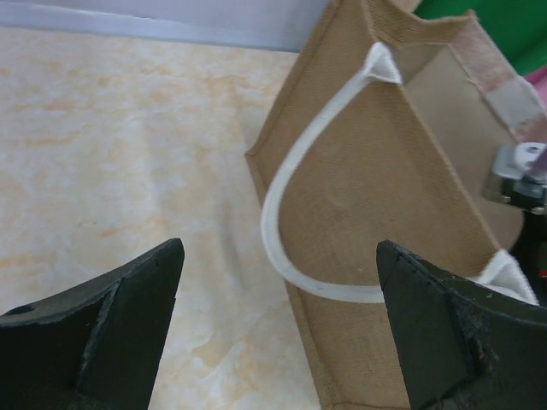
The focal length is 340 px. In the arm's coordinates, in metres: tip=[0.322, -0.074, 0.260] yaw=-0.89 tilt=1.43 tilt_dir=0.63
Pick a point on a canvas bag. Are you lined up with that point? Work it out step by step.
Canvas bag: at (396, 170)
Spot straight below the gripper: (209, 340)
Gap right in the picture ~ 0.095 m
Gap up in the picture ~ 0.085 m
Picture right, in the arm's axes = (cos(yaw), sin(yaw)) = (cos(-0.89), sin(-0.89)) = (0.629, -0.777)
Picture up, in the arm's axes = (-sin(yaw), cos(yaw)) = (0.777, 0.629)
Move = gap right * picture right + gap up * picture up = 0.095 * (0.629, -0.777) + 0.085 * (0.777, 0.629) = (0.126, -0.020) m
Goal = tip + move = (0.322, -0.074) + (0.126, -0.020) = (0.448, -0.094) m
Distance to move = sqrt(0.126**2 + (-0.020)**2) = 0.128 m
Lined up (within 0.02 m)? 0.128 >= 0.02, so no
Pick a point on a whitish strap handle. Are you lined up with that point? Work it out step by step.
Whitish strap handle: at (379, 67)
Spot straight below the gripper: (209, 340)
Gap right in the picture ~ 0.065 m
Gap up in the picture ~ 0.134 m
Picture right, in the arm's axes = (cos(yaw), sin(yaw)) = (cos(-0.89), sin(-0.89)) = (0.629, -0.777)
Picture up, in the arm's axes = (-sin(yaw), cos(yaw)) = (0.777, 0.629)
Move = gap right * picture right + gap up * picture up = 0.065 * (0.629, -0.777) + 0.134 * (0.777, 0.629) = (0.145, 0.034) m
Goal = tip + move = (0.322, -0.074) + (0.145, 0.034) = (0.467, -0.040) m
Distance to move = sqrt(0.145**2 + 0.034**2) = 0.149 m
Lined up (within 0.02 m)? 0.149 >= 0.02, so no
